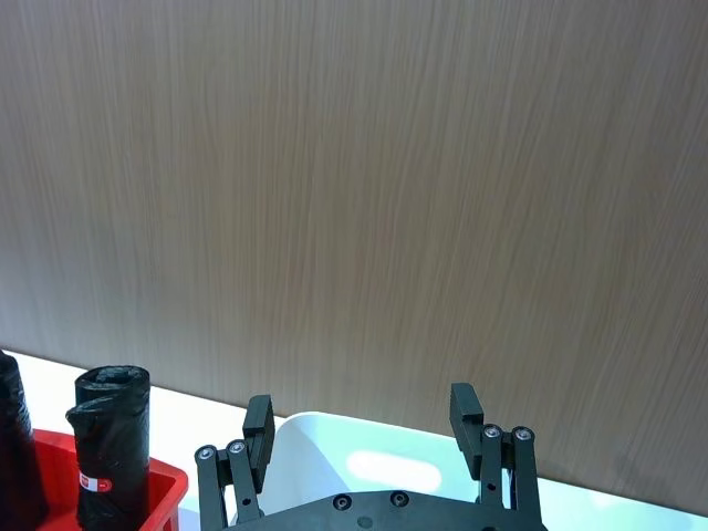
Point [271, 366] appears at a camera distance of 49.7cm.
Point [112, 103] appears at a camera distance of 42.5cm.
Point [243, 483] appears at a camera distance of 12.5cm.
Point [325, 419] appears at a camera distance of 35.9cm.
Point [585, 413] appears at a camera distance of 42.9cm.
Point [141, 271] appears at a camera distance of 49.0cm.
